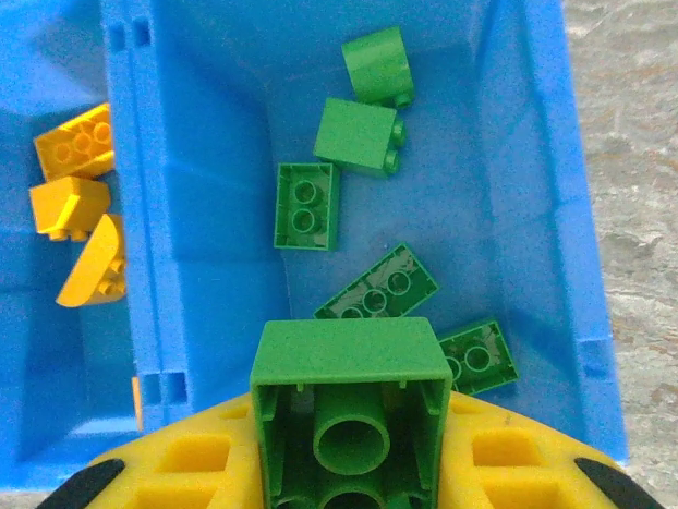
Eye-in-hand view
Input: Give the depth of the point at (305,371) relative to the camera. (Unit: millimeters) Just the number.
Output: 69
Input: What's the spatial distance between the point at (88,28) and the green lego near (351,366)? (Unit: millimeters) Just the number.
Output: 212
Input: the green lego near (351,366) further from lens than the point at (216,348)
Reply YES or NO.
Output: NO.
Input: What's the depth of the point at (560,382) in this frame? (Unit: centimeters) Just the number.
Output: 14.5
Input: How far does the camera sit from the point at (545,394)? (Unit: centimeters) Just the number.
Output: 16.7
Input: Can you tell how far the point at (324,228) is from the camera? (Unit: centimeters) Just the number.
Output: 24.7
